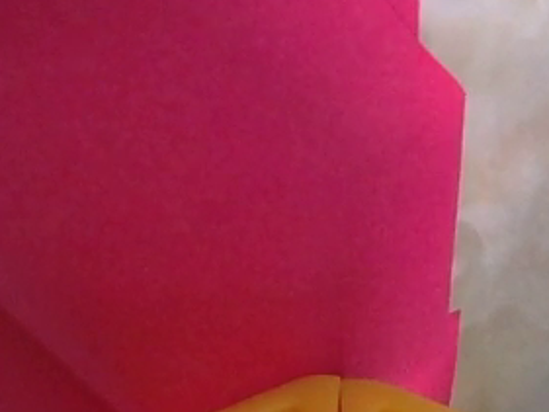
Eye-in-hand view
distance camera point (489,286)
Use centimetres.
about 12.2 centimetres

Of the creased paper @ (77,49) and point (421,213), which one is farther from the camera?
point (421,213)

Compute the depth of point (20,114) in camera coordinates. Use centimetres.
about 6.5 centimetres

